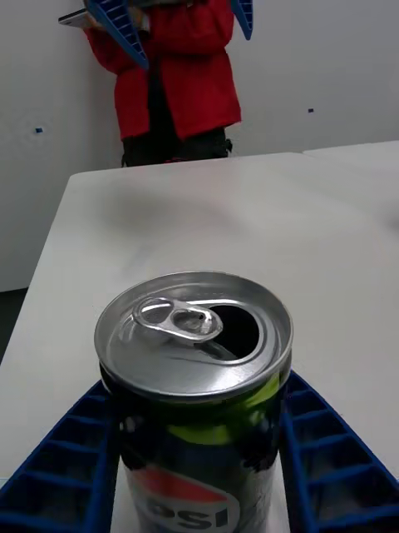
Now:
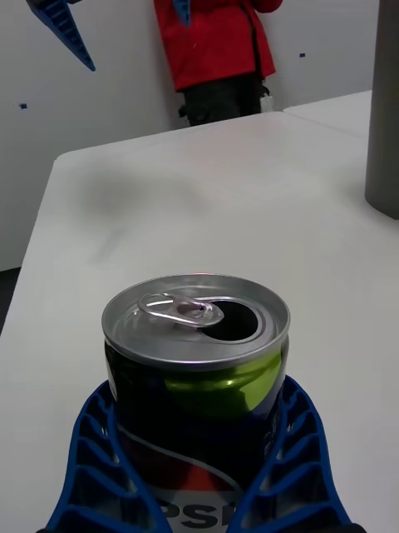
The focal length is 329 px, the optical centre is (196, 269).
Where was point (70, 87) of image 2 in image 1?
[87, 116]
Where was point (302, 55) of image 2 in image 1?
[310, 110]
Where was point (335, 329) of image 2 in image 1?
out of view
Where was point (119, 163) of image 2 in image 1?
[140, 184]
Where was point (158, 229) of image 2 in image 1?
[192, 248]
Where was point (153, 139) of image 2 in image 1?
[173, 166]
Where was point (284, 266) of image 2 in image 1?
[347, 295]
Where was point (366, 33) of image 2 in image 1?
[371, 98]
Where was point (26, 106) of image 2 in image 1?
[41, 129]
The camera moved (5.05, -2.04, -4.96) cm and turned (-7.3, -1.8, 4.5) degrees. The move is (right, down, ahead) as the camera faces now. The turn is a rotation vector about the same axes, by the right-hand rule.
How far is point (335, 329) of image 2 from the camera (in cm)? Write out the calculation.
Match in image 1: out of view, so can't triangulate
Depth by eye ≈ 25.0 cm
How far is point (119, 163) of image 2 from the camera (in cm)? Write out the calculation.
Match in image 1: (140, 184)
Lens distortion: small
Corrected for the turn = (140, 184) rotated by (7.3, 1.8, -4.5) degrees = (140, 143)
Parallax in x = 140 − 119 = 21 px
Pixels from centre = 140 − 196 = -56 px
Depth = (focal length × move right − pixels from centre × move ahead) / parallax = (329 × 5.05 − (-56) × (-4.96)) / 21 = (1661.45 − 277.76) / 21 = 1383.69 / 21 = 65.9 cm
